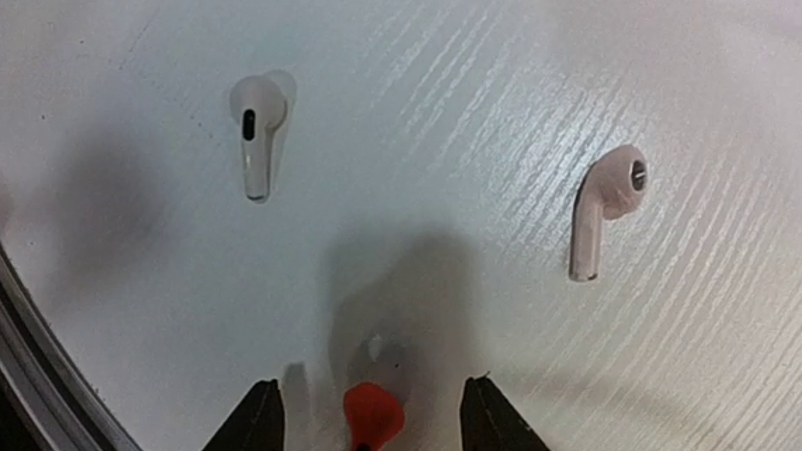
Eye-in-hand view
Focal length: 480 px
Picture a shutter sliding down over the image from the top. Which gets covered first: the white earbud at (256, 122) or the pale pinkish earbud at (603, 207)? The white earbud.
Suppose something hits the pale pinkish earbud at (603, 207) on the side opposite the white earbud at (256, 122). Does the pale pinkish earbud at (603, 207) move right or left in the image? Left.
Which image half, right or left, should the arm drop a lid in so it shares a side with the white earbud at (256, 122)? Left.
Seen from the camera, does reaching the loose red earbud at (367, 426) from its right put the hand between the pale pinkish earbud at (603, 207) and the loose red earbud at (367, 426)? Yes.
